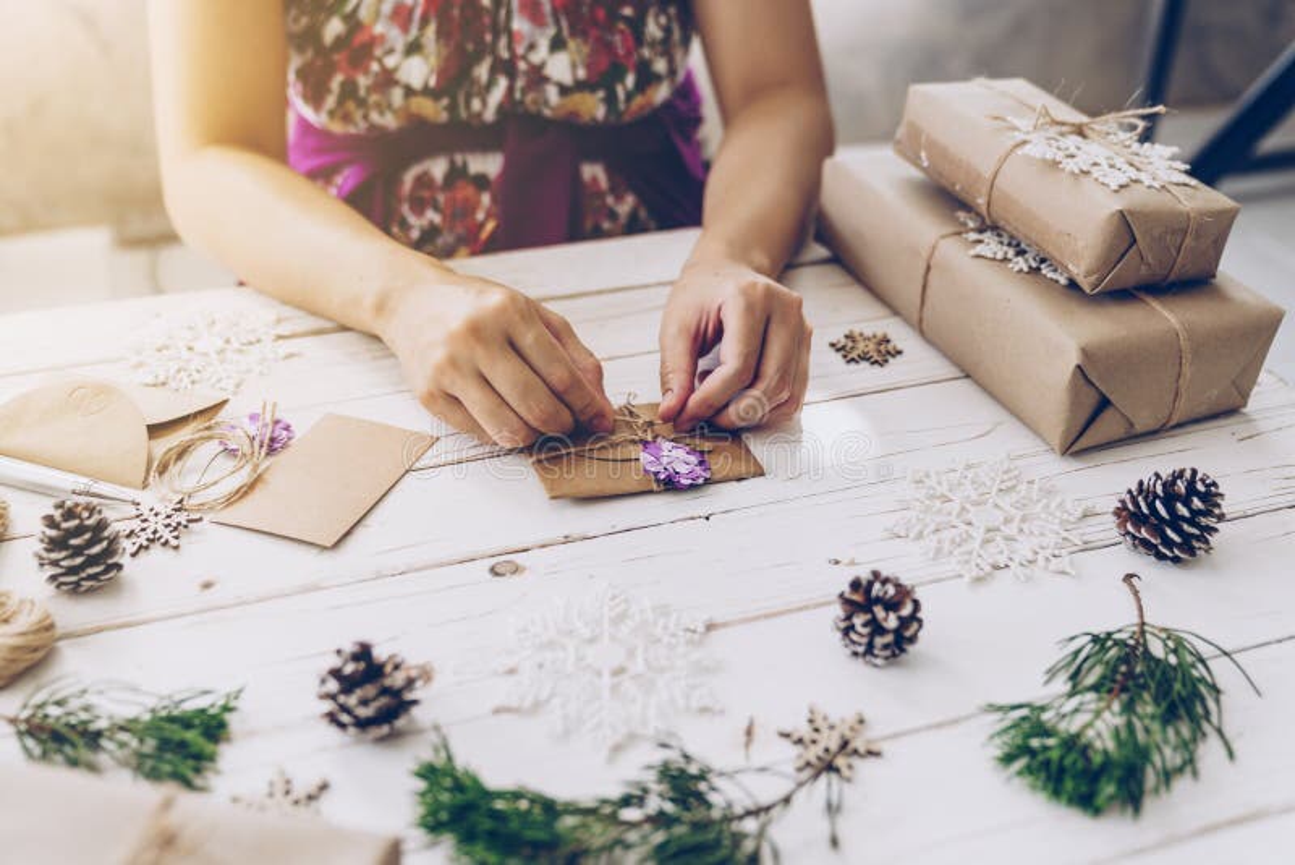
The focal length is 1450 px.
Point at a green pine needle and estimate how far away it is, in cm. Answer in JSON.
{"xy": [1117, 716], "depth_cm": 66.6}
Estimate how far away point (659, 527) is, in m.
0.77
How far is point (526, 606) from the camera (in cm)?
72.2
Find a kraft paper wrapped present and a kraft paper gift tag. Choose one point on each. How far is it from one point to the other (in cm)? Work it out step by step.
Kraft paper wrapped present: at (1044, 318), depth: about 81.6 cm
Kraft paper gift tag: at (624, 459), depth: about 81.1 cm
Difference in the image plane: about 25.0 cm
Depth difference = 81.6 - 81.1 = 0.5 cm
Distance = sqrt(difference in the image plane^2 + depth difference^2) = sqrt(25.0^2 + 0.5^2) = 25.0 cm
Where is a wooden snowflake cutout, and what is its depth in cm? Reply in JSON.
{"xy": [609, 668], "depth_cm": 69.2}
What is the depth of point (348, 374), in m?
0.89
